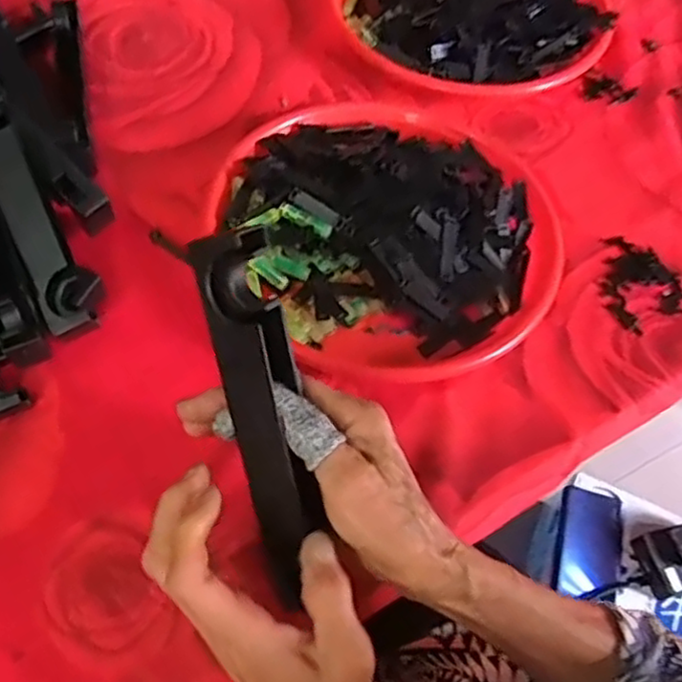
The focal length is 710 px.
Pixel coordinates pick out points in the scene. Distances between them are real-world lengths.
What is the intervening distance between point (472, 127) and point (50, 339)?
39.3 cm

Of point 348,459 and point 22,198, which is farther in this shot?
point 22,198

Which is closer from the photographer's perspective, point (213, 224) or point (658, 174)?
point (213, 224)

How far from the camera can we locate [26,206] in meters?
0.47

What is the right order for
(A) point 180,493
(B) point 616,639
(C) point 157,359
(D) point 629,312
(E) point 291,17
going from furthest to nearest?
(E) point 291,17 > (D) point 629,312 > (C) point 157,359 > (B) point 616,639 > (A) point 180,493

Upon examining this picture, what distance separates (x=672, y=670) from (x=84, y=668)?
313 mm

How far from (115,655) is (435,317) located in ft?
1.00

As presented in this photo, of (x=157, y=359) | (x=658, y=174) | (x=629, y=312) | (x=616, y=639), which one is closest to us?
(x=616, y=639)

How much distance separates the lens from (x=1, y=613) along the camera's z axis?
381 millimetres

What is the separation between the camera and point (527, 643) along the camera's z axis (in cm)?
36.6

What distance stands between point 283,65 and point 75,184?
248mm

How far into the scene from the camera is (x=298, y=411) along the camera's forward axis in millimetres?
331

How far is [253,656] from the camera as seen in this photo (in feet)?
0.97

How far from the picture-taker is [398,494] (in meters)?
0.33

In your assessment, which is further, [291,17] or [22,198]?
[291,17]

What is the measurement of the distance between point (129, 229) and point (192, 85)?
0.18 m

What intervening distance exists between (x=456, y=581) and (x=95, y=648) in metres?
0.20

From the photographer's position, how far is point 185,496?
0.32 m

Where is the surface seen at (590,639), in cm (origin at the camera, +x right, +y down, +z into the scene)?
(12.7, 15.4, 37.1)

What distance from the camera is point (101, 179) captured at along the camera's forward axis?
1.835 feet

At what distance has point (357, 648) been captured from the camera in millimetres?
310

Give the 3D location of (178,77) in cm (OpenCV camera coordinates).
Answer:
(-14.9, -23.9, 64.4)

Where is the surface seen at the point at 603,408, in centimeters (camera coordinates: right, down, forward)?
(17.5, 4.7, 50.3)
